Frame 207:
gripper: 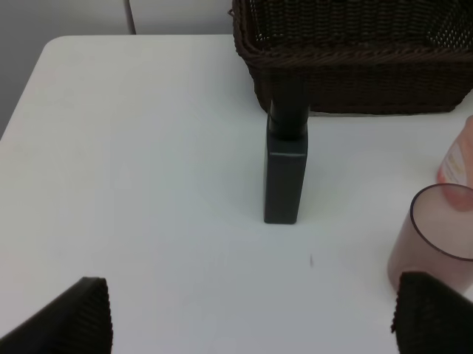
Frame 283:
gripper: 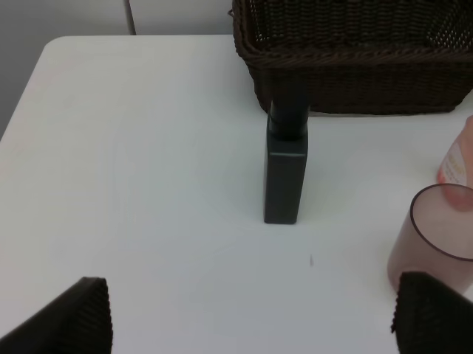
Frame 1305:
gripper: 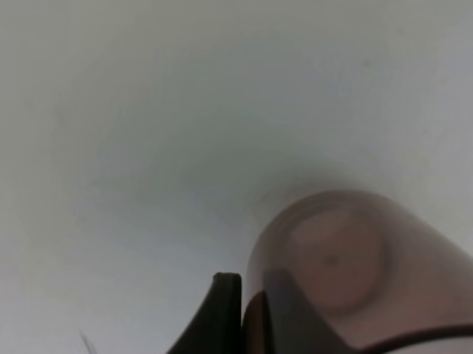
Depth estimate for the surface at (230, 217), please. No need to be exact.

160 millimetres, roughly.

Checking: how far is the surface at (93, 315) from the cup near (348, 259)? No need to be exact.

My estimate is 96 millimetres.

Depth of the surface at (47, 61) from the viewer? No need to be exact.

I'd say 150 millimetres.

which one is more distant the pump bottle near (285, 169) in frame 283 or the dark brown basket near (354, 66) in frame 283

The dark brown basket is further away.

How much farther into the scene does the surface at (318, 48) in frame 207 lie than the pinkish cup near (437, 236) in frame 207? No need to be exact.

Estimated 257 millimetres.

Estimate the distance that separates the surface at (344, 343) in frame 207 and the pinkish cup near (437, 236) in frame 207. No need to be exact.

The distance is about 116 millimetres.

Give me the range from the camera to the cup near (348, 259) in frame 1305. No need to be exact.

Roughly 164 millimetres.

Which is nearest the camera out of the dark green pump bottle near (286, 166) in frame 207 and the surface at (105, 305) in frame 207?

The surface at (105, 305) in frame 207, I think.

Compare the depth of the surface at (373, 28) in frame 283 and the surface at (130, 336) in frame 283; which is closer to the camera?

That would be the surface at (130, 336) in frame 283.

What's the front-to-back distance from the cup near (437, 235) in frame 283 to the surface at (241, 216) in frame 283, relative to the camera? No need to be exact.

Roughly 81 millimetres farther from the camera.

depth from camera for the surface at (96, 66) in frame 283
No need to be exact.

It's about 622 millimetres away.

